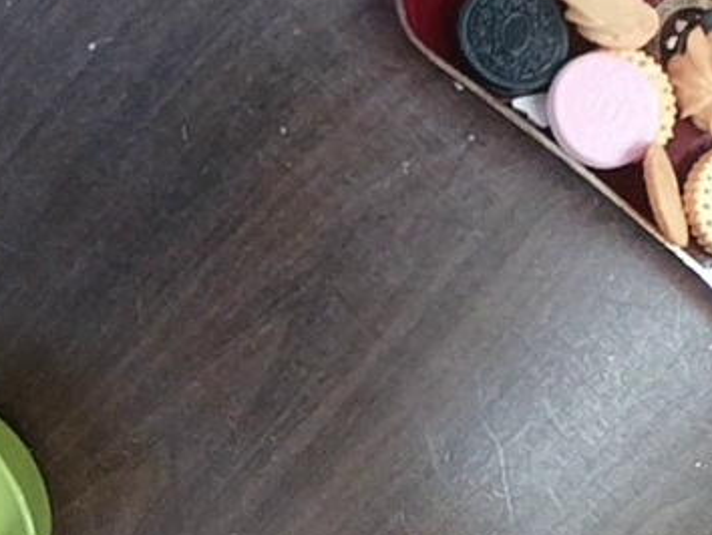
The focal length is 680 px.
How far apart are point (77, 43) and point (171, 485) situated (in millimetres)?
190

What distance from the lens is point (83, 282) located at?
26.1 centimetres

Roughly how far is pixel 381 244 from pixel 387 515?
11.1 cm

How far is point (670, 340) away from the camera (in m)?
0.264

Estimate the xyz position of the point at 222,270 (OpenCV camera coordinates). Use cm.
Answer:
(-5.2, 0.1, 26.2)

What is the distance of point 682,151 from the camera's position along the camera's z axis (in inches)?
10.19

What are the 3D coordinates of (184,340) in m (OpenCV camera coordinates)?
(-0.068, 0.029, 0.262)

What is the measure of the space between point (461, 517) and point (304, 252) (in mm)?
127

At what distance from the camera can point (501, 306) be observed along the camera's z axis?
0.263 meters

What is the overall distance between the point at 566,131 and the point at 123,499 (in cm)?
23.1

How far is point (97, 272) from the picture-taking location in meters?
0.261

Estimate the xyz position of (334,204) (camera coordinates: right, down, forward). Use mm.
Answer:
(-8, -25, 261)

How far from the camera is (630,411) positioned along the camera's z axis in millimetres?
265

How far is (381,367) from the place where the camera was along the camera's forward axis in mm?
263

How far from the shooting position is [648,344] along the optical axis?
264 millimetres

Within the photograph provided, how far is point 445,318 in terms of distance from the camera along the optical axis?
263 mm

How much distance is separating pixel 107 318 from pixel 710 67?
0.264 meters

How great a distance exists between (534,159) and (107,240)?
0.174 m
